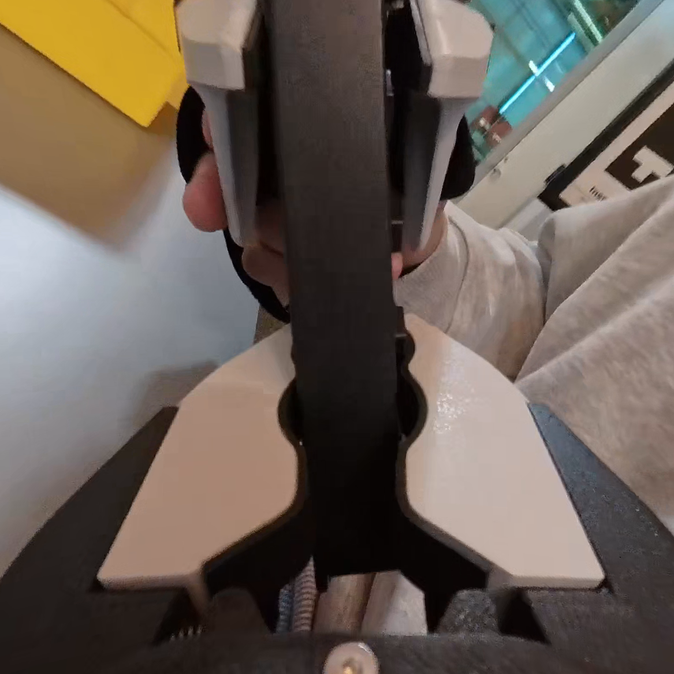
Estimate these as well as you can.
Let me check the distance from point 461,351 to point 477,428. In meters, please. Digits only. 0.027
Who's farther from the camera here, point 487,102 or point 477,428? point 487,102
Tell me the distance between the camera and point 461,351. In meters, please. Digits only. 0.110
From where this photo was taken, how far away is point 300,28? In meters, please. Digits only. 0.082
is point 331,525 closer than 0.06m to the camera
(Y/N) N
Distance from camera to point 394,41: does it exceed 0.2m? (Y/N) N
Estimate how far point 331,525 lies from point 487,102 in the physical scene. In meters, please. Digits only. 5.663
